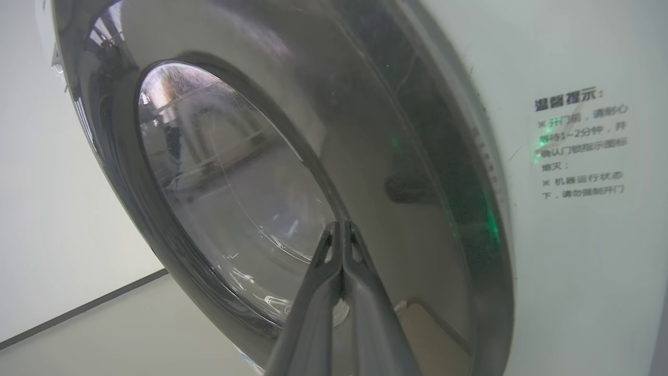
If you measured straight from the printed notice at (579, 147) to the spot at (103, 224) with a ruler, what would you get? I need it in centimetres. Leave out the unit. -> 171.3
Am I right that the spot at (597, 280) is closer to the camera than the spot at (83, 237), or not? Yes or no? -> Yes
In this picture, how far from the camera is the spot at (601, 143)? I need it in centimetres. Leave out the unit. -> 7.7
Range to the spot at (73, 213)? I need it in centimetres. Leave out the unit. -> 119.5
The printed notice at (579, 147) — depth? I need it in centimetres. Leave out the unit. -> 8.1
